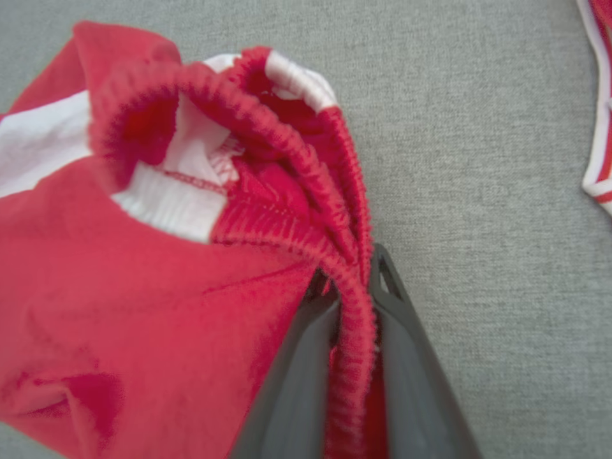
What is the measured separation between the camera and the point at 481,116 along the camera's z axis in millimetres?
123

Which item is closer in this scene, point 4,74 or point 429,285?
point 429,285

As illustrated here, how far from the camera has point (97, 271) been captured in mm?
147

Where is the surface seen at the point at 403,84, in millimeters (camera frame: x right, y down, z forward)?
(43, -65, 136)

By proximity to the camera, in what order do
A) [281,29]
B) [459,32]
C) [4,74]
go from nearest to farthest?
[459,32] → [281,29] → [4,74]

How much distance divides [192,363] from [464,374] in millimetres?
102

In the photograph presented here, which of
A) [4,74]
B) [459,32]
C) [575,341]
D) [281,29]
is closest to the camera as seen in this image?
[575,341]

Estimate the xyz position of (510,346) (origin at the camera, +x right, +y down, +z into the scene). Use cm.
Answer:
(7.4, 4.3, 10.6)

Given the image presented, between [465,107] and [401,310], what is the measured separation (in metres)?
0.099

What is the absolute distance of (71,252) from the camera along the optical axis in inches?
6.12

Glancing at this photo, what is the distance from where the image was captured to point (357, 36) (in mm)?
148

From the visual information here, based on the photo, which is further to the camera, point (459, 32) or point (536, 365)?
point (459, 32)

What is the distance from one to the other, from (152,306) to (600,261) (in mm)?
175

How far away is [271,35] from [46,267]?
15.7 cm

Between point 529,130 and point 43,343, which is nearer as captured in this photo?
point 529,130

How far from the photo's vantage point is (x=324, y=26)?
155mm

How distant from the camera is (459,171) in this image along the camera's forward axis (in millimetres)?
121

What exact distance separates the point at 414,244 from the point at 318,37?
113 millimetres

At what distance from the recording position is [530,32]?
0.412 feet

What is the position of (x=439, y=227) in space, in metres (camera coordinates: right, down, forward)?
(0.053, -0.001, 0.119)

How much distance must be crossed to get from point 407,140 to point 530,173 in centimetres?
5.0

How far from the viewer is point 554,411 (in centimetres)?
9.9

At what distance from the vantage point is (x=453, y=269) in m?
0.115
